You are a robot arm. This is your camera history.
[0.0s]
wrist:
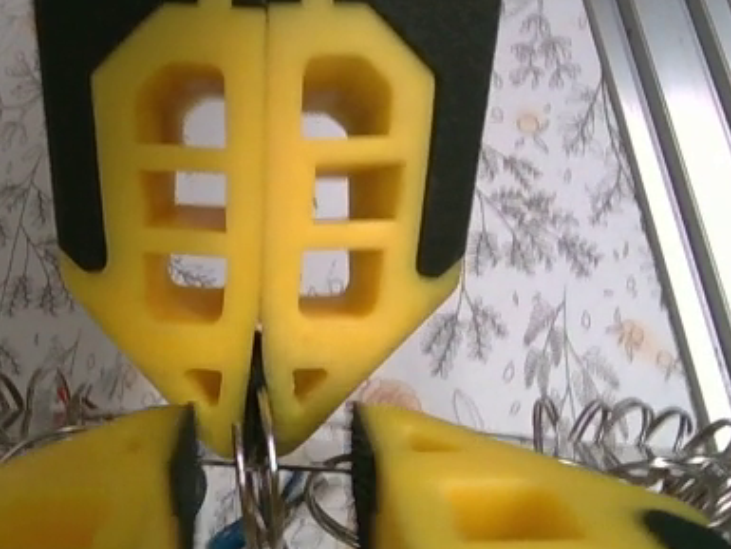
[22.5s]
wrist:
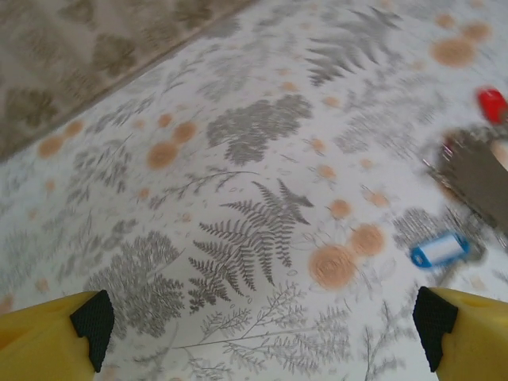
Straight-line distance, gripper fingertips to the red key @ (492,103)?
349 millimetres.
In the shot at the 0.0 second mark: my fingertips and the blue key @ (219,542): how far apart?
212 millimetres.
